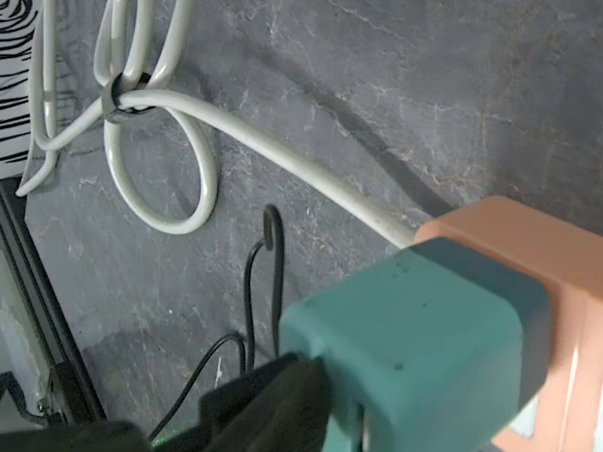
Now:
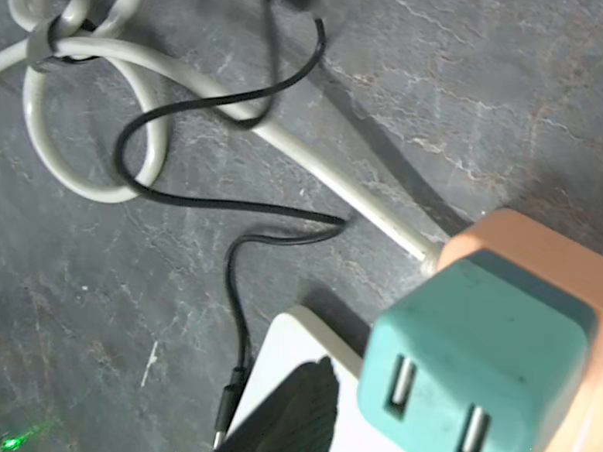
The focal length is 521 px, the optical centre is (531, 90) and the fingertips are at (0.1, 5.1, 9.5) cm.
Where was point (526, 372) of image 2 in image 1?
[407, 358]
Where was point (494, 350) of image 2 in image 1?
[384, 339]
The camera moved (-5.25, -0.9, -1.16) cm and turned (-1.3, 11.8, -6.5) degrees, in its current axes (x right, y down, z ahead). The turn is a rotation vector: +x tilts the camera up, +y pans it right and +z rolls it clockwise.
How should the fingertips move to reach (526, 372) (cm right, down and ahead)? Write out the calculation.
Match in image 1: (407, 358)
Lens distortion: small
With the camera's turn undone = (407, 358) rotated by (1.3, -11.8, 6.5) degrees = (256, 341)
Shift in x = 256 - 526 = -270 px
Pixels from centre = 256 - 531 = -275 px
Depth = (focal length × move right - pixels from centre × move ahead) / shift = (521 × (-5.25) - (-275) × (-1.16)) / (-270) = (-2735.25 - 319) / (-270) = -3054.25 / (-270) = 11.3 cm
Right of the camera ≈ -0.1 cm
Down from the camera ≈ 5.7 cm
Offset = (right, down, depth) - fingertips = (-0.1, 5.7, 11.3) - (0.1, 5.1, 9.5) = (-0.2, 0.6, 1.8) cm
Between the fingers? maybe
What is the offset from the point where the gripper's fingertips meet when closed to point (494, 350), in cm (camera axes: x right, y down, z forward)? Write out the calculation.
Match in image 1: (384, 339)
Lens distortion: small
With the camera's turn undone = (384, 339) rotated by (1.3, -11.8, 6.5) degrees = (232, 320)
Shift in x = 232 - 494 = -262 px
Pixels from centre = 232 - 531 = -299 px
Depth = (focal length × move right - pixels from centre × move ahead) / shift = (521 × (-5.25) - (-299) × (-1.16)) / (-262) = (-2735.25 - 346.84) / (-262) = -3082.09 / (-262) = 11.8 cm
Right of the camera ≈ -0.8 cm
Down from the camera ≈ 5.5 cm
Offset = (right, down, depth) - fingertips = (-0.8, 5.5, 11.8) - (0.1, 5.1, 9.5) = (-0.9, 0.4, 2.3) cm
Between the fingers? no
